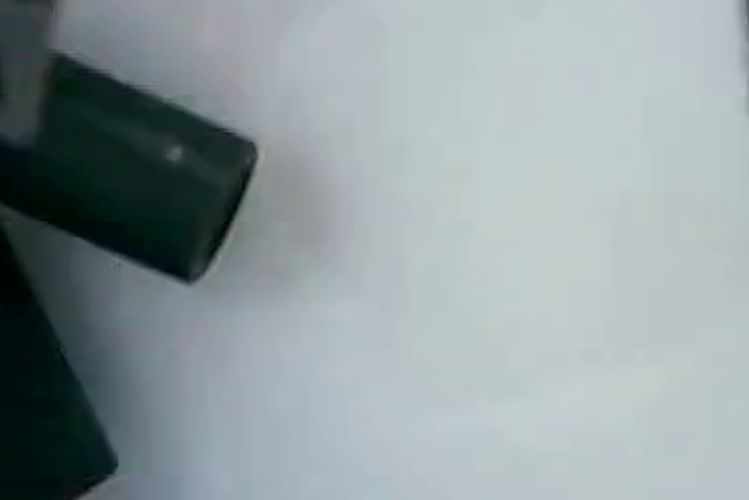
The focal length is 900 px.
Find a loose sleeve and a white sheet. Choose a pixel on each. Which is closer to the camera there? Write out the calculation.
Loose sleeve: at (78, 166), depth ≈ 17.0 cm
White sheet: at (601, 406), depth ≈ 20.9 cm
Comparison: 17.0 < 20.9
Closer: loose sleeve
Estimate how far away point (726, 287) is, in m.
0.21
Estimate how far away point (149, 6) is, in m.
0.22
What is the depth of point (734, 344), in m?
0.21
